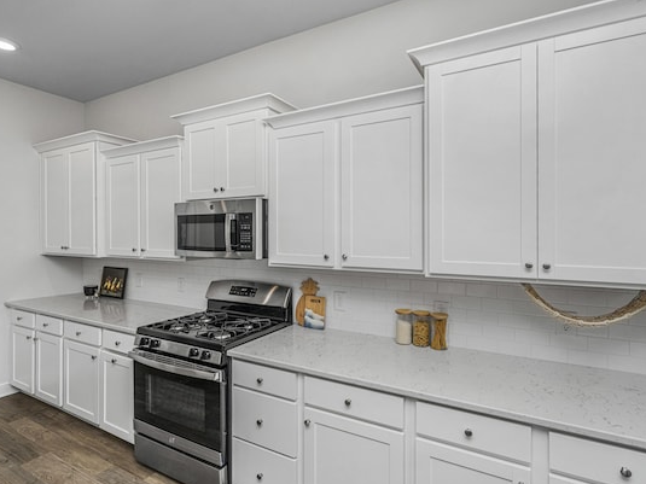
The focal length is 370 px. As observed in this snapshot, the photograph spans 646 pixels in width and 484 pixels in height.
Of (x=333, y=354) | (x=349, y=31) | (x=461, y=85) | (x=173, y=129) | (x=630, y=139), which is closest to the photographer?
(x=630, y=139)

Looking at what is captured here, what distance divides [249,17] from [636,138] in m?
2.30

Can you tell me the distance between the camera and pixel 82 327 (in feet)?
9.43

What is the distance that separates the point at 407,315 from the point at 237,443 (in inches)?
47.2

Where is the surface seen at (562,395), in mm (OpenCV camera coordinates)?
(972, 624, 1463)

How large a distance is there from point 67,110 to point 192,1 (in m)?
2.57

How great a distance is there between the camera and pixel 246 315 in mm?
2718

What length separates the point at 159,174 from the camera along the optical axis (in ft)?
9.71

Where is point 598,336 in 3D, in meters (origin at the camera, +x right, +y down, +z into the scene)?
(1.33, 0.46, 1.74)

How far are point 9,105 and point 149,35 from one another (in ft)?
6.27

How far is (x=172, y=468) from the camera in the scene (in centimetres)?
225

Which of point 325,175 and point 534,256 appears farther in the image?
point 325,175

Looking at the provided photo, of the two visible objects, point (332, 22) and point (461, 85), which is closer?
point (461, 85)

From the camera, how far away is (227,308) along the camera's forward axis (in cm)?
285

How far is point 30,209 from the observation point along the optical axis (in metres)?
3.72

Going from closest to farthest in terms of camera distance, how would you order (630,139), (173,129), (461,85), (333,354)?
(630,139)
(461,85)
(333,354)
(173,129)

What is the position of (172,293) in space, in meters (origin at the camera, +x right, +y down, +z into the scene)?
(-1.37, 0.47, 3.36)

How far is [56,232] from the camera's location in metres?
3.63

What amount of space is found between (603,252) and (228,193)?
2.07 m

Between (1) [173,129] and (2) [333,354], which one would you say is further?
(1) [173,129]

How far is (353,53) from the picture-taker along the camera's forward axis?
2454mm

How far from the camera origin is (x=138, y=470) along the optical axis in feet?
7.86

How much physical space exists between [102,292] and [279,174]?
2.62m
